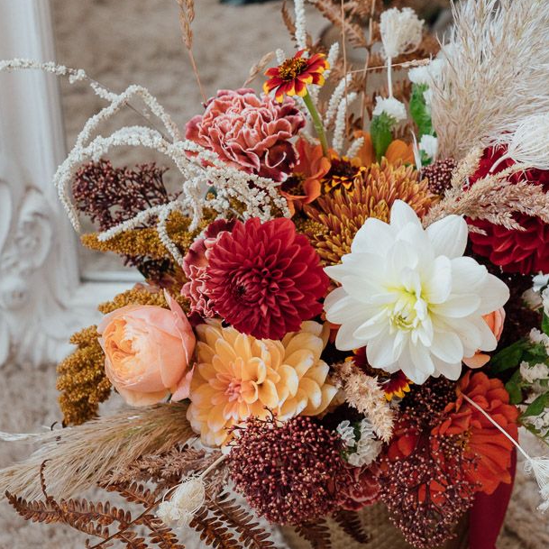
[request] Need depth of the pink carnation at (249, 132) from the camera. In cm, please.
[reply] 94.5 centimetres
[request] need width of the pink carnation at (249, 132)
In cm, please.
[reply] 6.8 centimetres
